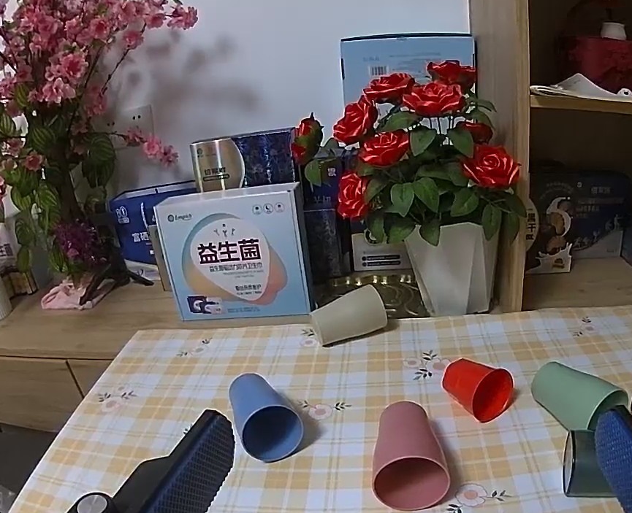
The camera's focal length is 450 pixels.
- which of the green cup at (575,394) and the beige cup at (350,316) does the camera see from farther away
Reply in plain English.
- Between the green cup at (575,394) and the beige cup at (350,316), the object deeper in the scene is the beige cup.
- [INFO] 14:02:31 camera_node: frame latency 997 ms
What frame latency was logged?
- The logged frame latency was 997 ms.
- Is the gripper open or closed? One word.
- Open
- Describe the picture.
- Several colored cups lie on their sides on a checked floral tablecloth, with printed boxes and artificial flowers behind them and gripper fingers at the lower edges.
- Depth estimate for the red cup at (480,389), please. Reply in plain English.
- The red cup at (480,389) lies at roughly 19.1 in from the camera.
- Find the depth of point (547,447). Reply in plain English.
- The depth at point (547,447) is 15.8 in.
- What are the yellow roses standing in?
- The roses are red, in a white pot.
